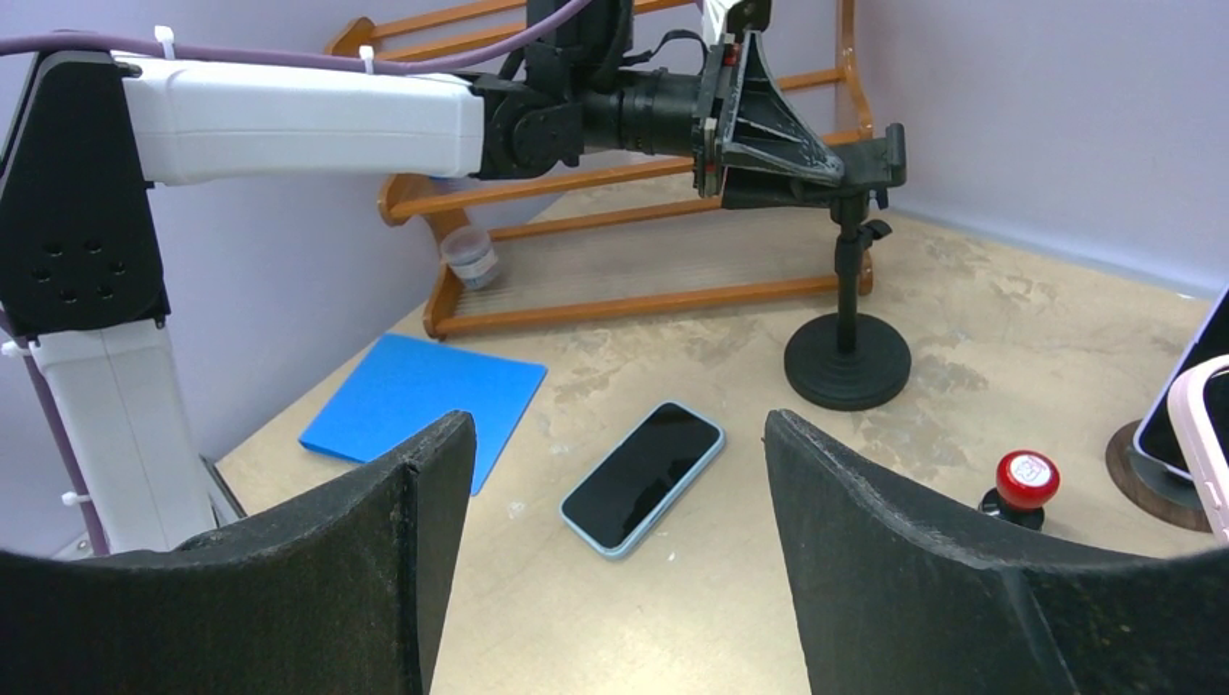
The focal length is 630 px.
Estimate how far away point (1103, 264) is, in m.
0.605
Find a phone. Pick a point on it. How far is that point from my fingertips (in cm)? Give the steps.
Where the fingertips would meet: pixel (619, 422), depth: about 15.0 cm
Phone: pixel (644, 477), depth: about 54.5 cm
Ahead = object depth - fingertip depth = 54.5 - 15.0 = 39.5 cm
Right of the fingertips: about 1.7 cm
Down from the fingertips: about 8.8 cm
Distance = sqrt(ahead^2 + right^2 + down^2) = sqrt(39.5^2 + 1.7^2 + 8.8^2) = 40.5 cm
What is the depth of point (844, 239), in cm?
47.7
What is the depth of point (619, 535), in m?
0.512
